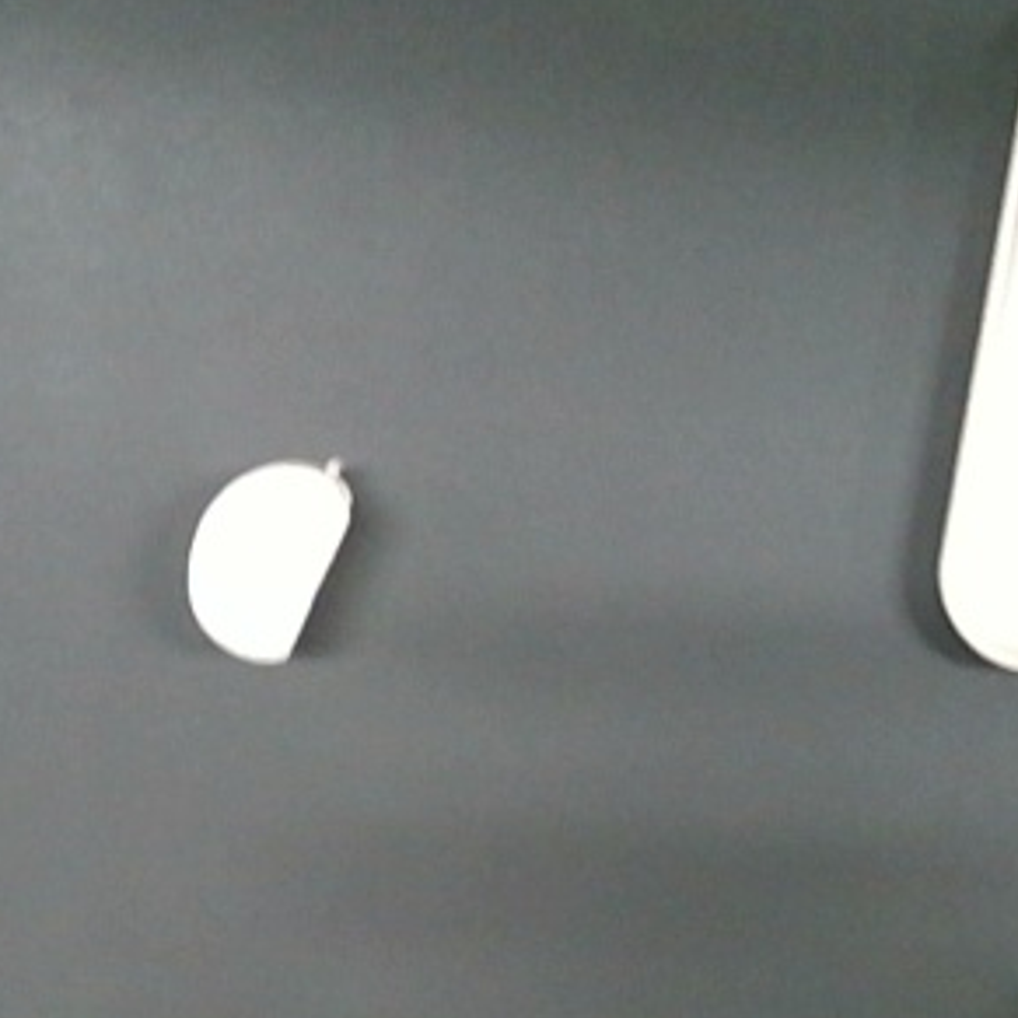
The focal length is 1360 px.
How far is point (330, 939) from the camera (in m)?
0.49
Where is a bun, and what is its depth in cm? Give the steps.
Position in the image: (267, 561)
Endpoints: (220, 645), (301, 467)
Span in pixels = sqrt((301 - 220)^2 + (645 - 467)^2) = 196 px
Actual span: about 6.2 cm
Distance from the camera = focal length * actual span / span in pixels = 1360 * 6.2 / 196 = 43.0 cm
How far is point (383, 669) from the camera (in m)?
0.47
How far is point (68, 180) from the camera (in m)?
0.43
